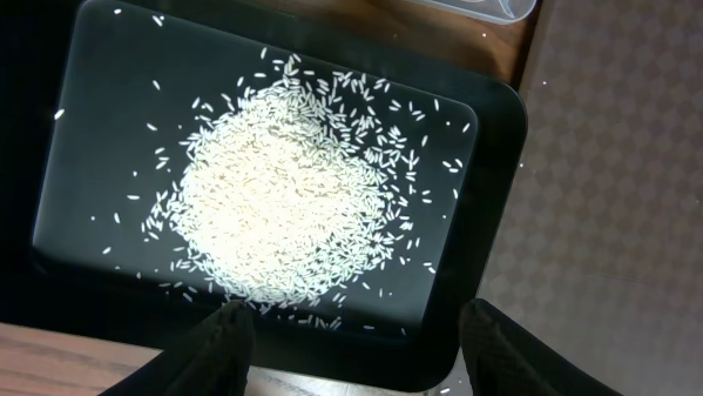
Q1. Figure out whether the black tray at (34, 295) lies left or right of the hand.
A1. That's left.

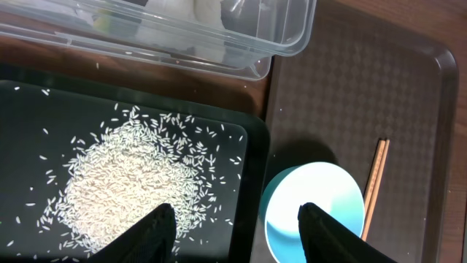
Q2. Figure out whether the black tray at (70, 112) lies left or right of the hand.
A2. That's left.

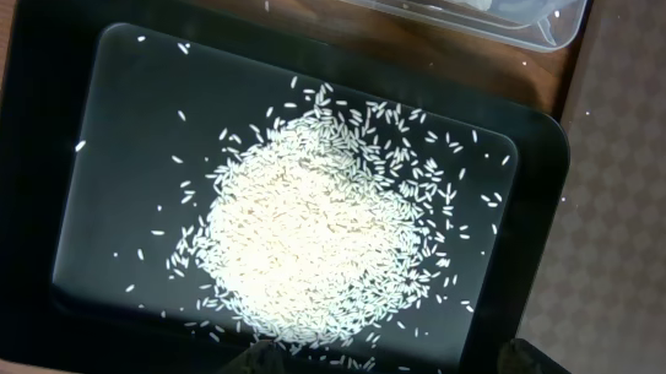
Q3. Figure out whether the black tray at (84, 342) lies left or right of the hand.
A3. That's left.

